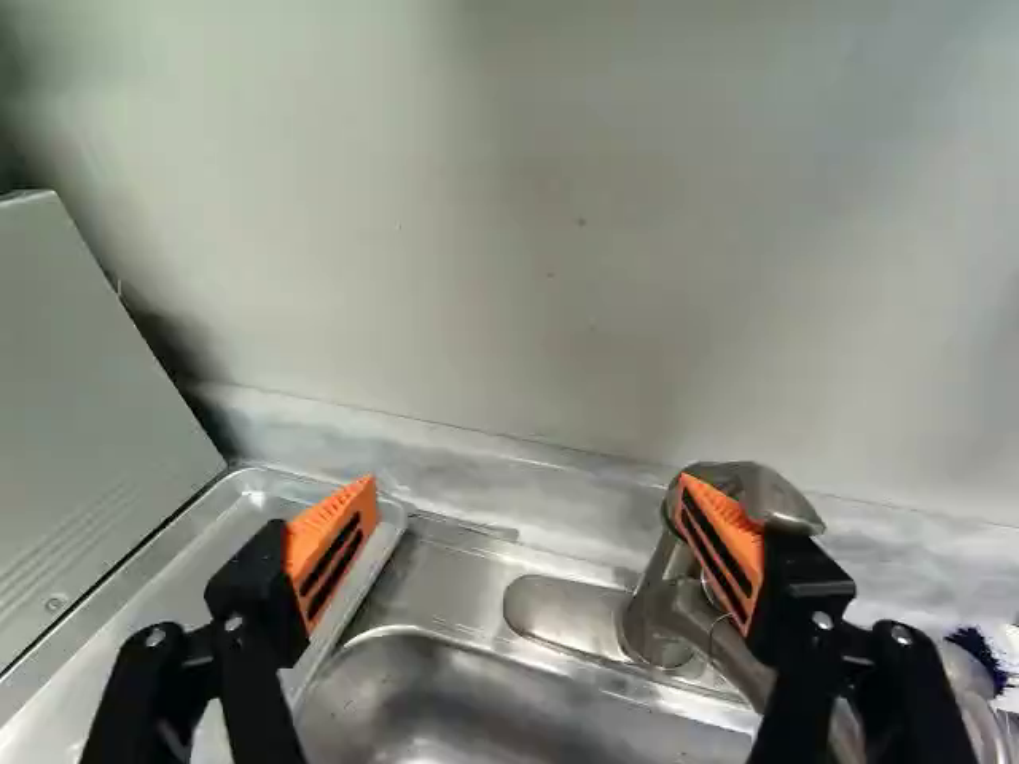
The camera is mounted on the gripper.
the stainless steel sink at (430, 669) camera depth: 325 mm
